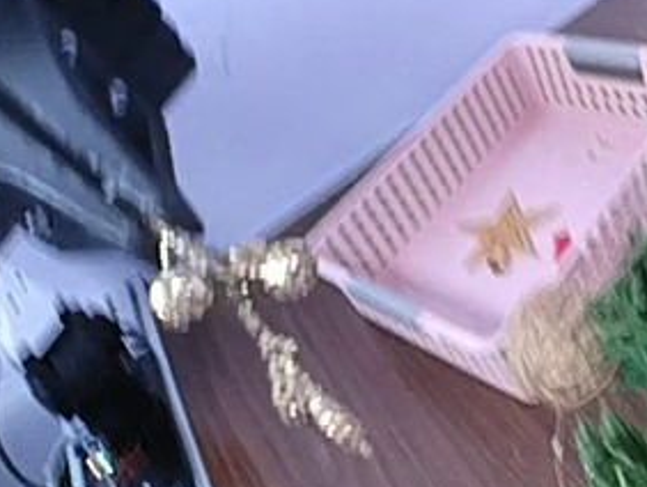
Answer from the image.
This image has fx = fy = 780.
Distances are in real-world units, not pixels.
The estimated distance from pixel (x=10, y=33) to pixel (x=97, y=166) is 2 inches.
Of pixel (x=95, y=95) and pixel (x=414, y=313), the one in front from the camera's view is pixel (x=95, y=95).
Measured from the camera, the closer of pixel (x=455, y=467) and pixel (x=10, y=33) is pixel (x=10, y=33).
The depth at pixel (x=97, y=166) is 6 inches.
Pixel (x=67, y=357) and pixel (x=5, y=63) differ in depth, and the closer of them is pixel (x=5, y=63).
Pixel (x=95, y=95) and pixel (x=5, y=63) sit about 1 inch from each other.
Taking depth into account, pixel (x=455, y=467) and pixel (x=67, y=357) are 12 inches apart.
